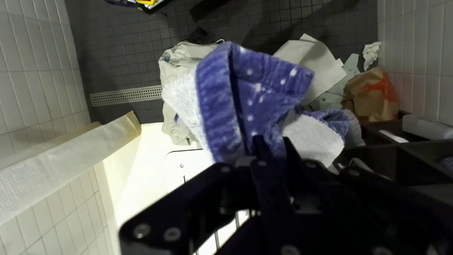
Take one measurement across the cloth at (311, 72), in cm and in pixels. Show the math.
True span ≈ 30.3 cm
Opposite edges: (289, 40), (325, 91)
Span in the image = √((325 − 289)² + (91 − 40)²) = 62 px
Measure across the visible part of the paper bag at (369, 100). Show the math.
True span ≈ 20.6 cm
Opposite edges: (358, 75), (378, 120)
Span in the image = √((378 − 358)² + (120 − 75)²) = 49 px
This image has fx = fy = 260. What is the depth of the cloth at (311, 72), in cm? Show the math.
Depth = focal length × true span / span in the image = 260 × 30.3 / 62 = 127.1 cm
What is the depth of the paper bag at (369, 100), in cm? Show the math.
Depth = focal length × true span / span in the image = 260 × 20.6 / 49 = 109.3 cm
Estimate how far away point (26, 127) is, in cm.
104.5
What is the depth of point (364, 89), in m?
1.056
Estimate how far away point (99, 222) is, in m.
1.441
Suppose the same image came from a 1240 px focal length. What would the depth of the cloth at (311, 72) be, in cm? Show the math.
Depth = focal length × true span / span in the image = 1240 × 30.3 / 62 = 606.0 cm
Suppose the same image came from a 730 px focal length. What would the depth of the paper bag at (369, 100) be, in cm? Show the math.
Depth = focal length × true span / span in the image = 730 × 20.6 / 49 = 306.9 cm
